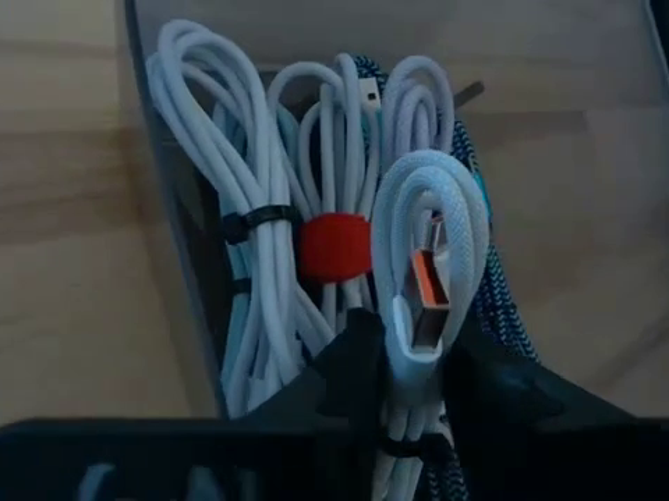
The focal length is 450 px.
Tell me the depth offset from the spot at pixel (482, 419) to the spot at pixel (218, 301).
1. 12.1 cm
2. 3.7 cm
3. 6.7 cm
3. 6.7 cm
does the camera sit more than 30 cm from the spot at pixel (96, 142)
1. Yes
2. No
2. No
What's the camera depth reading for the spot at pixel (310, 245)?
1. 25.0 cm
2. 12.6 cm
3. 6.3 cm
2. 12.6 cm
Depth of the spot at pixel (418, 372) from the viewer?
1. 7.9 cm
2. 12.2 cm
1. 7.9 cm
What's the distance from my viewpoint to the spot at pixel (393, 253)?
1. 8.7 cm
2. 37.8 cm
3. 18.1 cm
1. 8.7 cm
